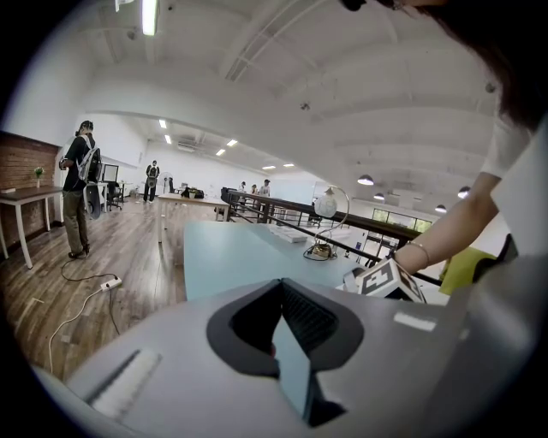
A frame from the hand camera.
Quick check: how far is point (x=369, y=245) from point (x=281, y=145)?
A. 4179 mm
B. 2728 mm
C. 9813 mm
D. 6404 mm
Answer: D. 6404 mm
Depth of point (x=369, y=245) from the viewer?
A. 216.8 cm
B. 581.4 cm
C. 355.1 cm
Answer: B. 581.4 cm
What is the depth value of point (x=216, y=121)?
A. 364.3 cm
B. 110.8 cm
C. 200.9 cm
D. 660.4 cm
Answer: C. 200.9 cm
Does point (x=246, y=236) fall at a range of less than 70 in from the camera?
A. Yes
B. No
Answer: A. Yes
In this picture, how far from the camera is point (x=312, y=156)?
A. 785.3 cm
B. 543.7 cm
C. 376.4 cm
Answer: C. 376.4 cm
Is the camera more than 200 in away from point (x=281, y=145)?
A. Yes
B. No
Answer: B. No
